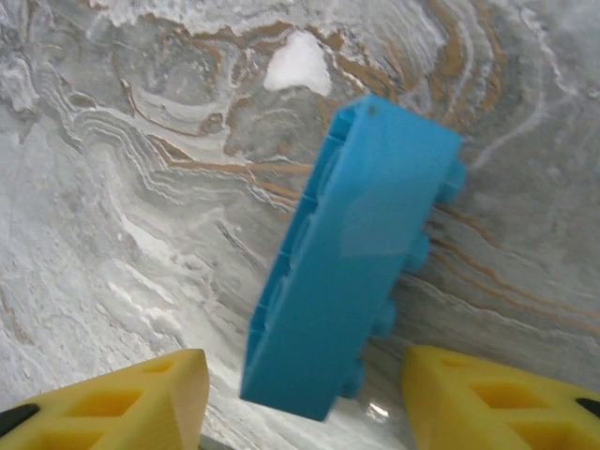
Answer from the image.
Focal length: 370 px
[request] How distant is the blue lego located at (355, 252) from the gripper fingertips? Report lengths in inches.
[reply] 1.7 inches
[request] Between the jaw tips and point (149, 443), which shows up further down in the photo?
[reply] point (149, 443)
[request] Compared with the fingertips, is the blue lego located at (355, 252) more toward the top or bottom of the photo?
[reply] top
